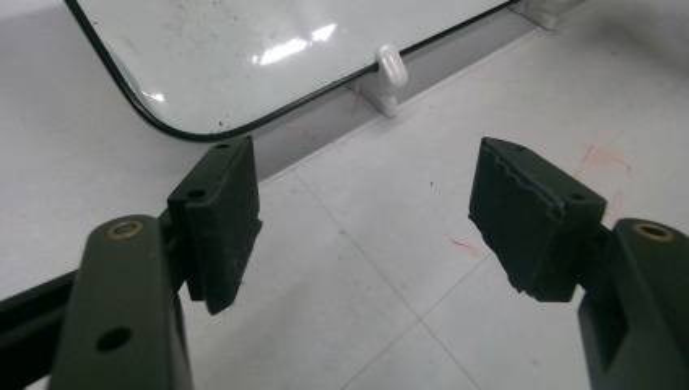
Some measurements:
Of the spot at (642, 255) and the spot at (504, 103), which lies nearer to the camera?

the spot at (642, 255)

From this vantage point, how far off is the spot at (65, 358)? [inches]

roughly 2.0 inches

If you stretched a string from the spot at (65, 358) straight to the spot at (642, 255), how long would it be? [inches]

roughly 3.8 inches

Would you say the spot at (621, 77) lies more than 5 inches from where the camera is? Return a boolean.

true

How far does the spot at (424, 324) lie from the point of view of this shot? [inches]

roughly 5.7 inches

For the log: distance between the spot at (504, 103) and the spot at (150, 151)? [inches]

roughly 8.2 inches

